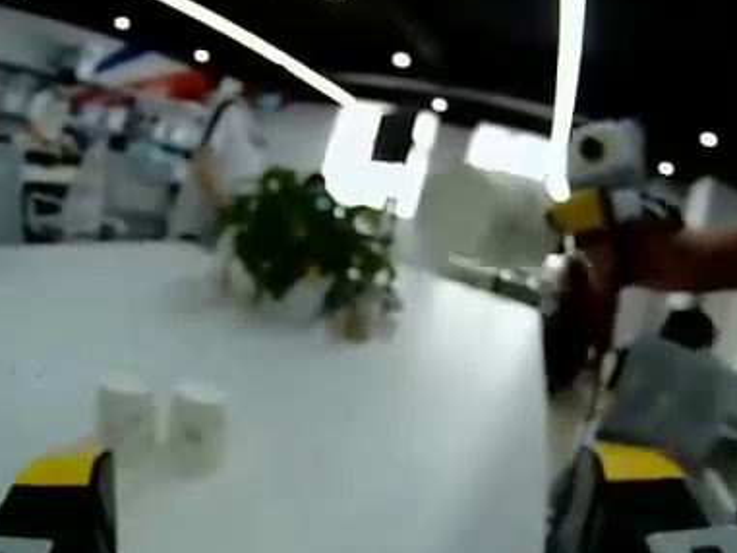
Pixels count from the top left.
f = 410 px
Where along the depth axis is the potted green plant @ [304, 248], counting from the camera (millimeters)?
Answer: ~778 mm.
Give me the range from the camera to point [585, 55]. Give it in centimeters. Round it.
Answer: ~291 cm.
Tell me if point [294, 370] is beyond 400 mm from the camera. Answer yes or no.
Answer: Yes.
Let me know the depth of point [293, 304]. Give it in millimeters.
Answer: ~848 mm.
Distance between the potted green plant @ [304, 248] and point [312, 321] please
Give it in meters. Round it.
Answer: ~0.19 m.
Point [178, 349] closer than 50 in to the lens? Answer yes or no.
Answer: Yes.
